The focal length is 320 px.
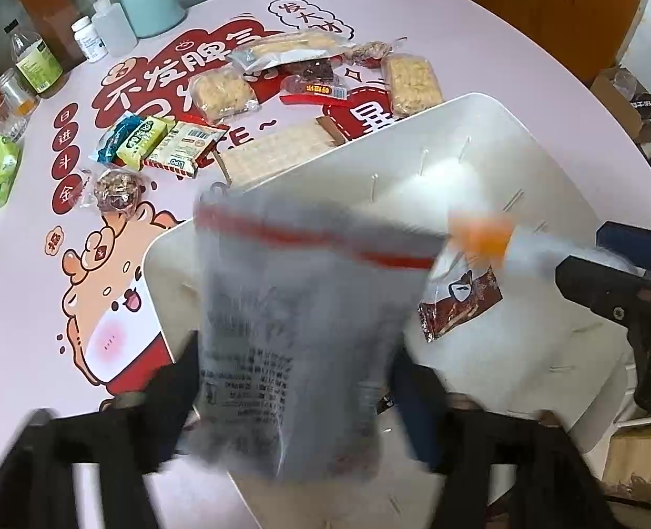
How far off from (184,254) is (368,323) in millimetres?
164

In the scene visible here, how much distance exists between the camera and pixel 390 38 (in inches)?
15.82

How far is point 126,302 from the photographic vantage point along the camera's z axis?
0.843 ft

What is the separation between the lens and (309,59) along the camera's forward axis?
0.334m

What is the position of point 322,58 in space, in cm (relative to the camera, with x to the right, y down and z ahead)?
(0.2, -25.6, 34.6)

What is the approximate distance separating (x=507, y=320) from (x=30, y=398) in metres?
0.481

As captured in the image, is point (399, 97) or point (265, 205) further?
point (399, 97)

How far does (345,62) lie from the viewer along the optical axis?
0.373 meters

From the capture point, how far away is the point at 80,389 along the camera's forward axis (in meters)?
0.224

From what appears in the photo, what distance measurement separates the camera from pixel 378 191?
11.07 inches

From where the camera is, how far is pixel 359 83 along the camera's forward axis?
0.356 m

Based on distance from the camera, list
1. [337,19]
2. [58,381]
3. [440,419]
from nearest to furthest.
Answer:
[440,419] < [58,381] < [337,19]

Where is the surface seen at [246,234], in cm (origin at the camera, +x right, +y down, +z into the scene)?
(-2.1, -0.8, 8.3)

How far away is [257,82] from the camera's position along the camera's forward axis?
36.0 cm

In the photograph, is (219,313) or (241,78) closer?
(219,313)

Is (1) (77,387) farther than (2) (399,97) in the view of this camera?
No

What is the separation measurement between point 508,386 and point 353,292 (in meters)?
0.225

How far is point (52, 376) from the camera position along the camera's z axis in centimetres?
22.6

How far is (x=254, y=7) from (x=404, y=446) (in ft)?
2.249

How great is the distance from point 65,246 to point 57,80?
0.411 m

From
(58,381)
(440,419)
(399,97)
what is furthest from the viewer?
(399,97)

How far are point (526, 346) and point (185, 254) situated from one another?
0.953 feet

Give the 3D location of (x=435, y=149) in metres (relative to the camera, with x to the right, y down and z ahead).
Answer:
(0.104, -0.105, 0.276)
